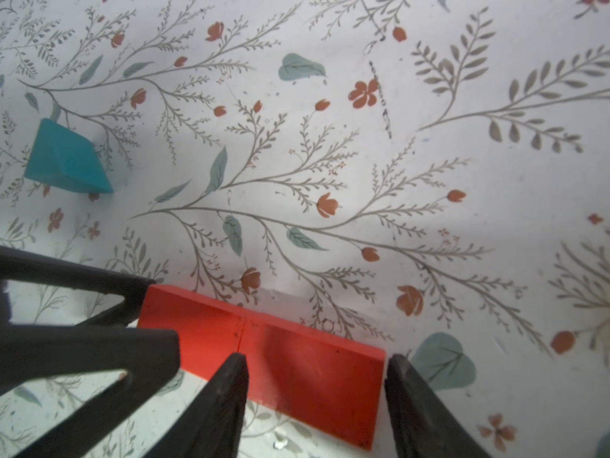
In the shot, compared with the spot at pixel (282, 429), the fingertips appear higher.
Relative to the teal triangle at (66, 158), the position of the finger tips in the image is lower.
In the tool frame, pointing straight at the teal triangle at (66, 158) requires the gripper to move up.
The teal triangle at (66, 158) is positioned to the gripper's left.
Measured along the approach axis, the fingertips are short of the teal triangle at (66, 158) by 10.3cm.
